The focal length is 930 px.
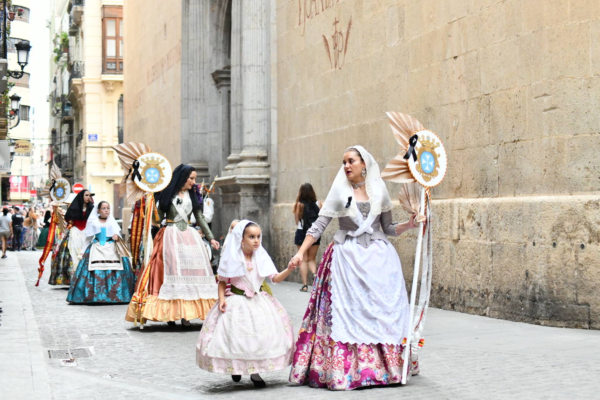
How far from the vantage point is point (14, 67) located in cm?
6612

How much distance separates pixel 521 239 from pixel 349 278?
133 inches

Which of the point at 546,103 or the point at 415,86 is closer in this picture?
the point at 546,103

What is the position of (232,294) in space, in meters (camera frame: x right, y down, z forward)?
(-0.48, 0.68, 6.61)

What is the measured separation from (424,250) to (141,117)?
2356 cm

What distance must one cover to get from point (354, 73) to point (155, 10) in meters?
14.5

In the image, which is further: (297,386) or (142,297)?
(142,297)

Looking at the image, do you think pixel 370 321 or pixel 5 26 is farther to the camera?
pixel 5 26

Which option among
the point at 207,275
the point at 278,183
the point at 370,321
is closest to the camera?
the point at 370,321

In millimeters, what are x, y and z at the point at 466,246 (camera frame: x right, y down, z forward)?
(1838, 519, 10281)

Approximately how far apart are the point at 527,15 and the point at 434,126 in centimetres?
218

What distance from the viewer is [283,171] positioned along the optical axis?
16.5 meters

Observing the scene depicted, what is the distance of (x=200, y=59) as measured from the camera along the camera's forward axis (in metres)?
22.1

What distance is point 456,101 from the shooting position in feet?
35.4

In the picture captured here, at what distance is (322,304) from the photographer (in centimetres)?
665

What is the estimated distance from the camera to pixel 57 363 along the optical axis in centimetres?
780

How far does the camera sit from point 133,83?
3111 cm

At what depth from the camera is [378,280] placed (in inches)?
256

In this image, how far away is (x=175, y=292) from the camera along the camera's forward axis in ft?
32.8

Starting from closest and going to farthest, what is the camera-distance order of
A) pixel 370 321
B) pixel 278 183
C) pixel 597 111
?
pixel 370 321 → pixel 597 111 → pixel 278 183

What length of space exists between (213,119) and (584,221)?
47.9 ft

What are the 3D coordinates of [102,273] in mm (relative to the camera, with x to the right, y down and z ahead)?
(-2818, 1045, 13281)

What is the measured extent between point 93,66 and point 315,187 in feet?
119
